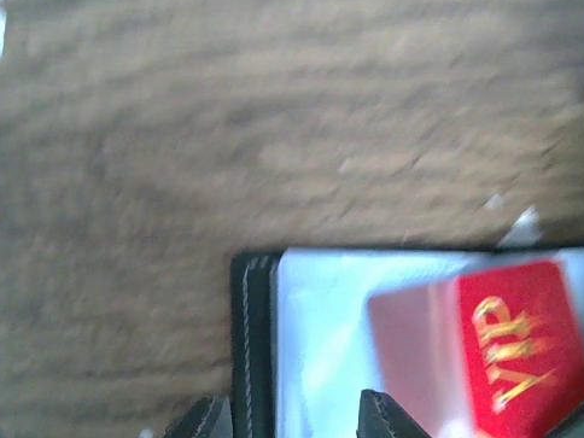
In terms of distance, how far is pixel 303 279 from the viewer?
0.130 metres

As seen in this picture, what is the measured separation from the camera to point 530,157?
0.489ft

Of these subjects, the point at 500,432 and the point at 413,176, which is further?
the point at 413,176

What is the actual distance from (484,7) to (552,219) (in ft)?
0.231

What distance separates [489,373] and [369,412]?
5.4cm

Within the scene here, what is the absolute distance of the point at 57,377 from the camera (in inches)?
4.67

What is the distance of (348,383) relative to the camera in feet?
0.412

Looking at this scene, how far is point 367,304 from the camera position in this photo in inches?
5.11

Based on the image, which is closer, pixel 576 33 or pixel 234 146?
pixel 234 146

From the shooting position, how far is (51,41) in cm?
13.0

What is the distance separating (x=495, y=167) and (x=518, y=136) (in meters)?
0.013

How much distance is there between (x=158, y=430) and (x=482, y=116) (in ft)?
0.431

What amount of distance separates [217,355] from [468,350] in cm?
6.8

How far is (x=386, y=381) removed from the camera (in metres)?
0.125

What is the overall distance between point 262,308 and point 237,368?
1.8 cm

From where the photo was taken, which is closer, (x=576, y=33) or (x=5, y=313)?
(x=5, y=313)

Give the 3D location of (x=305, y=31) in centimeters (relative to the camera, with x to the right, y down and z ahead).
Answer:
(0.4, -5.5, 14.3)

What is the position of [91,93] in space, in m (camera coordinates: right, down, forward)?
(-0.054, -0.034, 0.130)

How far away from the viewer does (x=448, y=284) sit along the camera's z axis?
5.12 inches

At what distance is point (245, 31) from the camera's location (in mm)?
140

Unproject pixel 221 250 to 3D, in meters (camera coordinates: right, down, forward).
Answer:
(-0.019, 0.009, 0.130)
